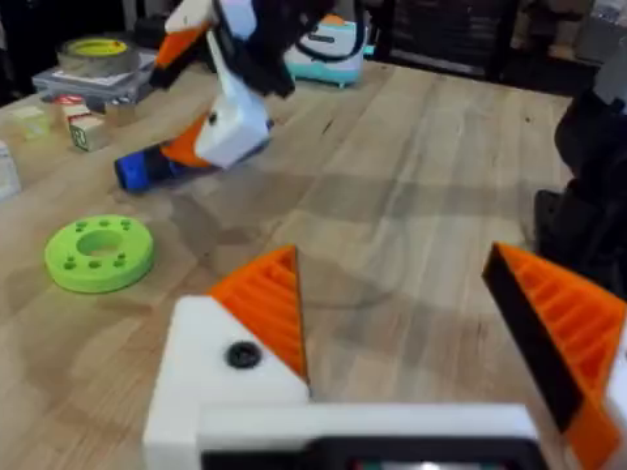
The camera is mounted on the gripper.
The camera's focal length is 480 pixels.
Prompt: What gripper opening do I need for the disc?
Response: My estimate is 8.9 cm.

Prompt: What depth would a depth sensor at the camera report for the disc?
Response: Roughly 42.2 cm.

